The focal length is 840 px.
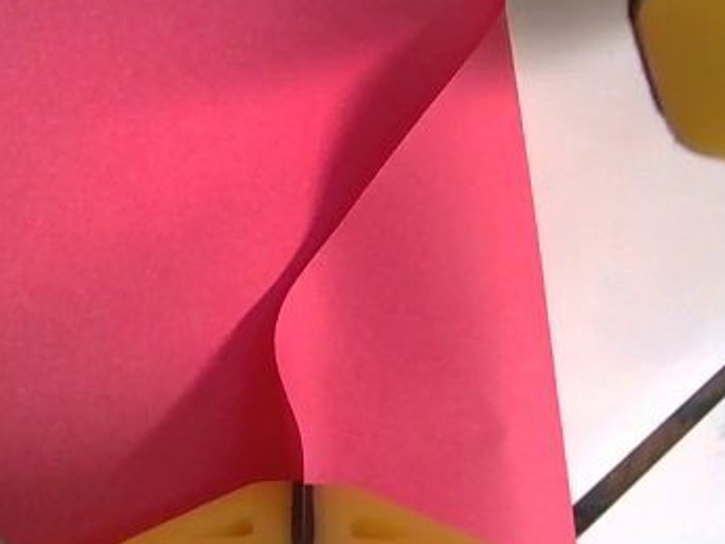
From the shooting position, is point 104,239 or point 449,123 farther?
point 449,123

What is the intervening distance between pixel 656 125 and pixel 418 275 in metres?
0.059

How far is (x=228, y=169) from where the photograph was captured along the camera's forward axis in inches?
4.09

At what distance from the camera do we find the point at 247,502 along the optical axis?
86 millimetres

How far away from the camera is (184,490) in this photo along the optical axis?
0.094 metres

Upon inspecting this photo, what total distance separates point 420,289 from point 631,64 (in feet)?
0.205

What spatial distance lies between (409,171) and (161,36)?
0.039 metres

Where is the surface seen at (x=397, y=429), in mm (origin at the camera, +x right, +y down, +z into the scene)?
(4, 20, 109)

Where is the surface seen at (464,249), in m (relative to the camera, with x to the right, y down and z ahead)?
(0.014, -0.003, 0.120)

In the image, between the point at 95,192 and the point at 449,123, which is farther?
the point at 449,123

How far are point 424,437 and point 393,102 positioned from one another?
0.046 metres

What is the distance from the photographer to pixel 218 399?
0.322 feet

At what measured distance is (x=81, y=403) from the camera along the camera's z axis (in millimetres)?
90

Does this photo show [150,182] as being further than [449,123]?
No

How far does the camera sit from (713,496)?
136mm

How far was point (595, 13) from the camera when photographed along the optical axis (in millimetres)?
144

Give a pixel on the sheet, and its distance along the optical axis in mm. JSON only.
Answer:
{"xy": [43, 93], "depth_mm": 93}

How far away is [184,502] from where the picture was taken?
9.4 centimetres
